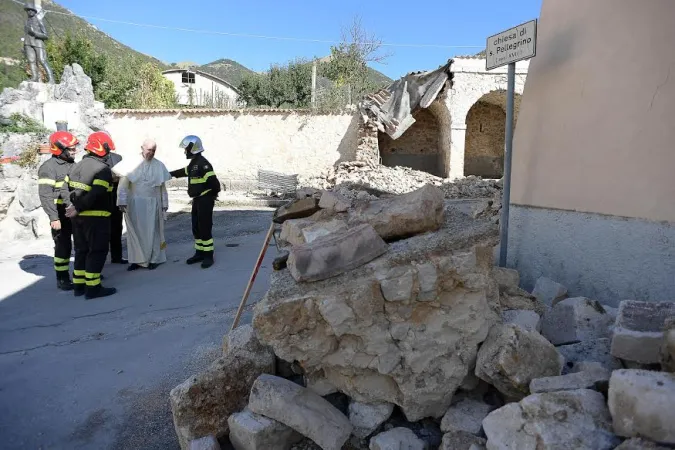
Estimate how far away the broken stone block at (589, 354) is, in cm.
225.4
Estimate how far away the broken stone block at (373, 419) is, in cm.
213.7
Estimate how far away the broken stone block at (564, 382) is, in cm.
179.2
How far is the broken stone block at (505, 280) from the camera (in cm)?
291.2
